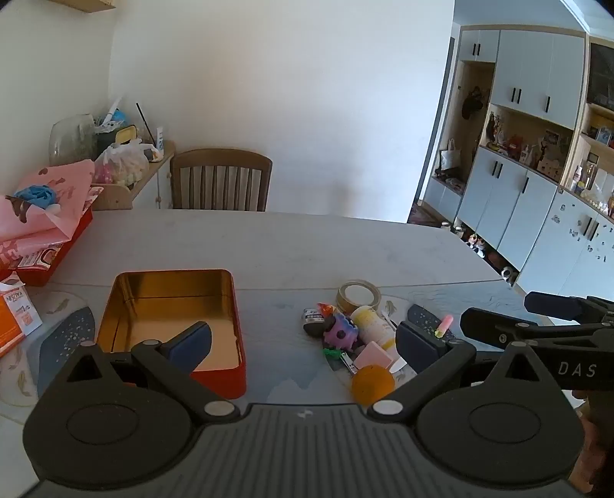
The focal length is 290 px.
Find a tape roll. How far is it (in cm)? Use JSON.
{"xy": [348, 305], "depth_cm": 46.3}
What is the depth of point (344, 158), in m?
1.351
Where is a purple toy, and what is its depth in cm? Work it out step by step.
Pixel: (342, 336)
Endpoints: (335, 347), (348, 318)
Apparent size = sqrt((348 - 335)^2 + (347 - 318)^2) = 32 px
Real size: about 4.4 cm
Distance = focal length * real size / apparent size = 290 * 4.4 / 32 = 39.9 cm
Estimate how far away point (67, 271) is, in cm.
42.4
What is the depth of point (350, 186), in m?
1.446
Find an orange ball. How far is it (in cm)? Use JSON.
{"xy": [374, 382], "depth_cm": 31.1}
